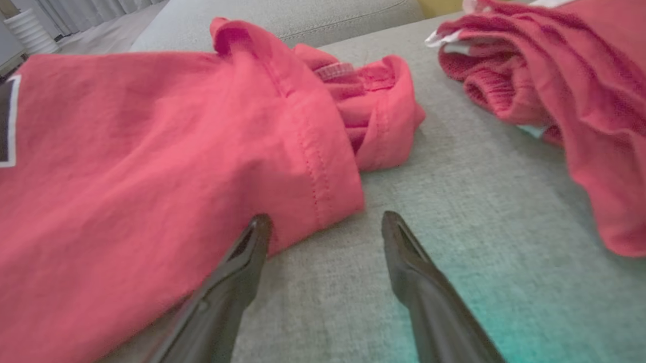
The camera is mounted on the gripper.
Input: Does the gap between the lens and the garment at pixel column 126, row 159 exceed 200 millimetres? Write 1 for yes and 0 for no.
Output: 0
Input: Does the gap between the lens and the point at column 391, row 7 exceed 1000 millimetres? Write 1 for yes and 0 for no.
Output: 0
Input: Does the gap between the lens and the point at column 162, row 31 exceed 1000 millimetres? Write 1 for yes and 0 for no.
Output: 0
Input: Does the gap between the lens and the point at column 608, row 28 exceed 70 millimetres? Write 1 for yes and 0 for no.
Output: 1
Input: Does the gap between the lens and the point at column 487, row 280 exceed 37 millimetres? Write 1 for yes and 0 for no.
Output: 1
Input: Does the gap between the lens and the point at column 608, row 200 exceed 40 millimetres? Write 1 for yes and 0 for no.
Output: 1
